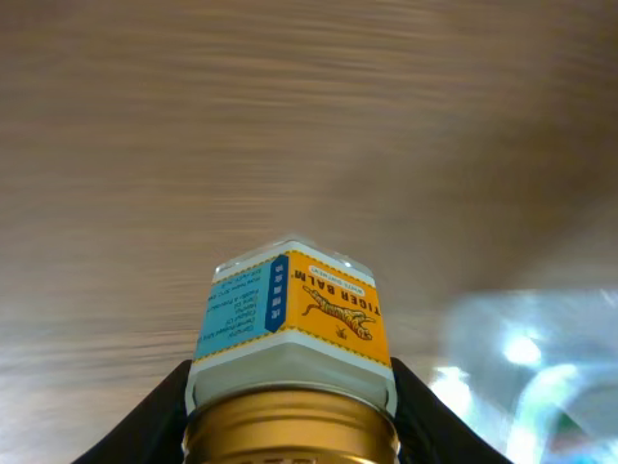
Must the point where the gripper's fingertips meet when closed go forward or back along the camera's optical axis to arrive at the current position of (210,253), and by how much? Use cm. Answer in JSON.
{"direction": "forward", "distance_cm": 15.3}

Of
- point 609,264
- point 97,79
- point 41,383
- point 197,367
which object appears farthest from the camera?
point 609,264

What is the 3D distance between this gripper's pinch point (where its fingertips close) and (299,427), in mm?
28

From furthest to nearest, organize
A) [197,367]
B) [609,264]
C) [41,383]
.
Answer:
[609,264]
[41,383]
[197,367]

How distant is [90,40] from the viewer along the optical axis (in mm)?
209

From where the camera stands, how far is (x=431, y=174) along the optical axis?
0.259m

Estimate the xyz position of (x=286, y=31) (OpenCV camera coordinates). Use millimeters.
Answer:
(-12, -108, 225)

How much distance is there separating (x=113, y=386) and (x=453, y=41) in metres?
0.292

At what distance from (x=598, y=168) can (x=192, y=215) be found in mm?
262

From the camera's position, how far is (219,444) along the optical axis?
6.8cm

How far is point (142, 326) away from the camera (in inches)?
9.90

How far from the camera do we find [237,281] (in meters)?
0.092

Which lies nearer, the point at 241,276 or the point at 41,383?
the point at 241,276

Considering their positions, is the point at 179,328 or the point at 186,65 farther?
the point at 179,328

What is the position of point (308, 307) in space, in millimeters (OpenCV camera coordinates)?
(0, 15, 81)

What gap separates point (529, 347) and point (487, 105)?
175 millimetres

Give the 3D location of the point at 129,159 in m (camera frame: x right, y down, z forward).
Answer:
(-0.099, -0.040, 0.227)

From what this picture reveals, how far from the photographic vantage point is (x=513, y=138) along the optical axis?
0.263 meters

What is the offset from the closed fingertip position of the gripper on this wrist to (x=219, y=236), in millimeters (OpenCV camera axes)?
(-49, -31, 151)

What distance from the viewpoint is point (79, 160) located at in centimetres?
22.2

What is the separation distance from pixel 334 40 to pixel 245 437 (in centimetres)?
21.5

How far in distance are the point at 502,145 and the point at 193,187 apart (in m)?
0.190

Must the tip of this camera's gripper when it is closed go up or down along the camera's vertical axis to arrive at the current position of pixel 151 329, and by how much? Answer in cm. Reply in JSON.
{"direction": "down", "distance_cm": 2.6}

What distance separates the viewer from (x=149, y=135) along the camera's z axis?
0.226m

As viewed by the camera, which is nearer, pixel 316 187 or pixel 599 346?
pixel 316 187

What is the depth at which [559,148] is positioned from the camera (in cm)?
27.0

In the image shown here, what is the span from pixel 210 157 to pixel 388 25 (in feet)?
0.405
